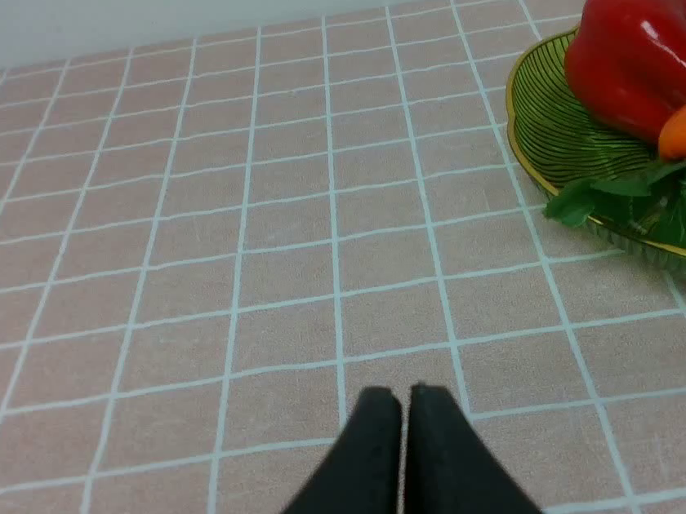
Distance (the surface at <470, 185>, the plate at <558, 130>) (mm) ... 53
